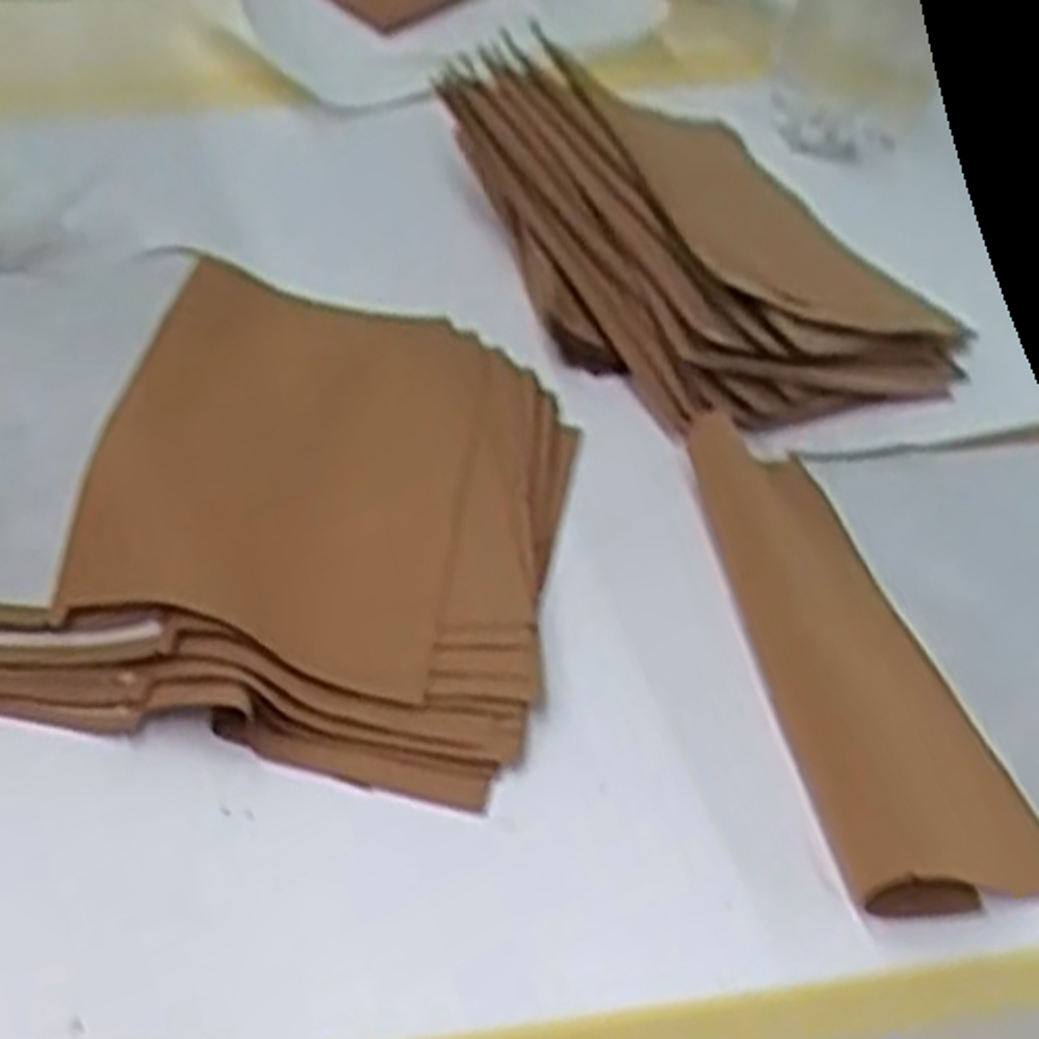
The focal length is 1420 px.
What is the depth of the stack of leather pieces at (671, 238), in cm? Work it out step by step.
Endpoints: (486, 49), (910, 403)
Actual size ≈ 20.4 cm
Size in the image = sqrt((910 - 486)^2 + (403 - 49)^2) = 552 px
Depth = focal length * actual size / size in the image = 1420 * 20.4 / 552 = 52.5 cm
